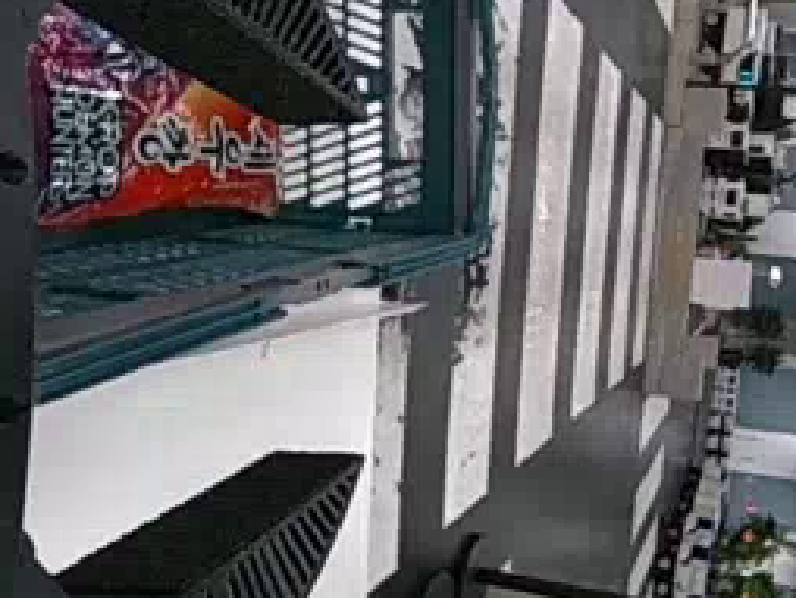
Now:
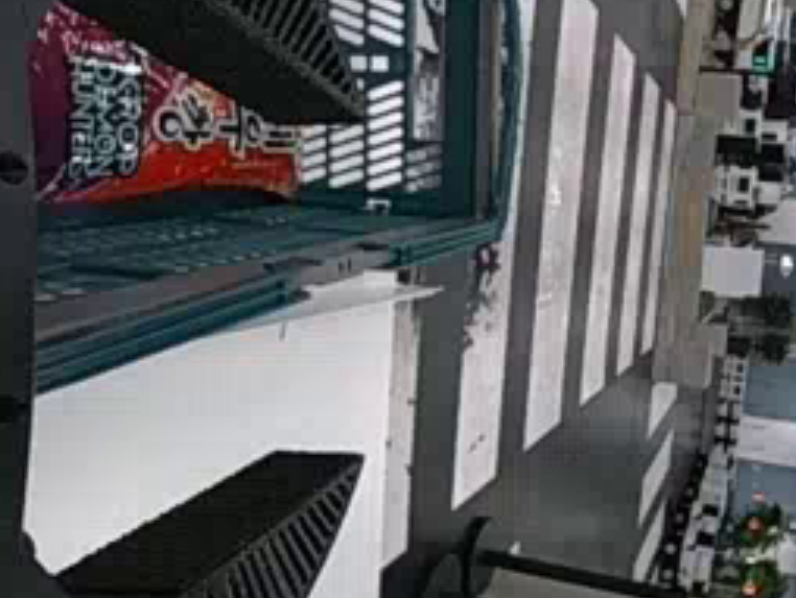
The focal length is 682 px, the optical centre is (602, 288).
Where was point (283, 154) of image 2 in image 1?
[264, 175]
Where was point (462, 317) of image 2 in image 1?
[451, 333]
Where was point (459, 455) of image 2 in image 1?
[450, 471]
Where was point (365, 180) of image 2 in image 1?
[345, 198]
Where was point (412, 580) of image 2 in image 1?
[405, 596]
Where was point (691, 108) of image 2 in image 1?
[678, 121]
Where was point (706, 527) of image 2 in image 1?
[701, 540]
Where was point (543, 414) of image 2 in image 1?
[535, 429]
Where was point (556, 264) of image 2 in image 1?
[545, 279]
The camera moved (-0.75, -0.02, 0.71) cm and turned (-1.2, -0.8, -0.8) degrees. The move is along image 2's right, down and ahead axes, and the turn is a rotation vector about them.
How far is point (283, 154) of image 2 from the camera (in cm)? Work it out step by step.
Same point in image 1: (264, 175)
Lens distortion: small
With the camera's turn undone = (264, 175) rotated by (1.2, 0.8, 0.8) degrees = (276, 156)
Shift in x = 276 − 283 = -7 px, too small to triangulate
Depth ≈ 40.6 cm
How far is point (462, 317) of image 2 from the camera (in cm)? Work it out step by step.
Same point in image 1: (451, 333)
Lens distortion: small
With the camera's turn undone = (451, 333) rotated by (1.2, 0.8, 0.8) degrees = (461, 317)
Shift in x = 461 − 462 = -1 px, too small to triangulate
Depth ≈ 244.7 cm
